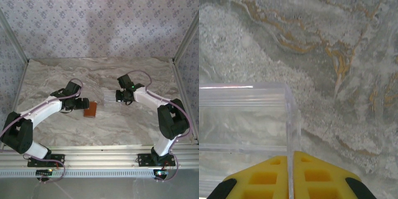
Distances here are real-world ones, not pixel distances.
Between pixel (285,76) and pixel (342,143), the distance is 3.3 in.
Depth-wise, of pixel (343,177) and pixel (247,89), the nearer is pixel (343,177).
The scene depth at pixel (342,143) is 5.9 in.
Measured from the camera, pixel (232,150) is 6.4 in away.
